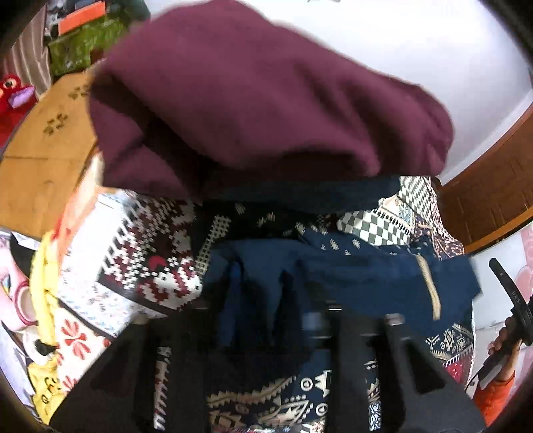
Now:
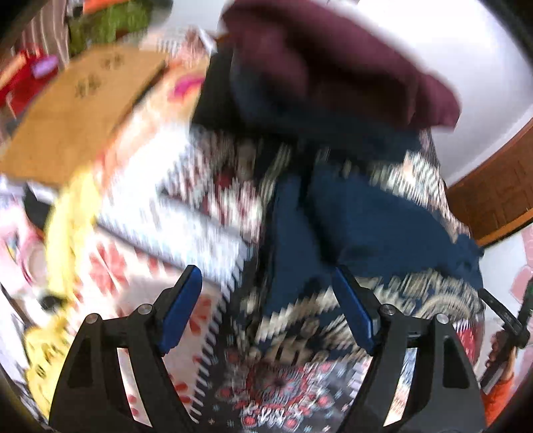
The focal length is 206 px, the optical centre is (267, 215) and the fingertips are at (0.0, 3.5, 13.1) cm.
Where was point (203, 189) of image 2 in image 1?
[137, 271]
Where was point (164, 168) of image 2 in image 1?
[100, 251]
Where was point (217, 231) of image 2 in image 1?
[154, 313]
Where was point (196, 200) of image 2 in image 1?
[131, 285]
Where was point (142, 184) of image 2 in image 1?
[86, 264]
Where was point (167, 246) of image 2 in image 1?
[112, 327]
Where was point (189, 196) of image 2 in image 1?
[124, 280]
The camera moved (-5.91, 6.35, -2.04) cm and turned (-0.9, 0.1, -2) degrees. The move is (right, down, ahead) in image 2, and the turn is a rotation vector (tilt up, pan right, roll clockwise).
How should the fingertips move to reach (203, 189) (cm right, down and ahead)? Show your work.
In image 1: (137, 271)
Lens distortion: too large to triangulate
Depth ≈ 16.8 cm
Right of the camera ≈ -5.5 cm
Down from the camera ≈ -2.2 cm
From the fingertips = (right, down, depth) − fingertips = (-5.5, -2.2, 16.8) − (0.0, 3.5, 13.1) = (-5.5, -5.7, 3.7) cm
Between the fingers? no
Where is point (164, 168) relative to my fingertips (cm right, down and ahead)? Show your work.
In image 1: (100, 251)
Lens distortion: too large to triangulate
Depth ≈ 15.2 cm
Right of the camera ≈ -8.5 cm
Down from the camera ≈ -3.9 cm
From the fingertips = (right, down, depth) − fingertips = (-8.5, -3.9, 15.2) − (0.0, 3.5, 13.1) = (-8.5, -7.4, 2.1) cm
Between the fingers? no
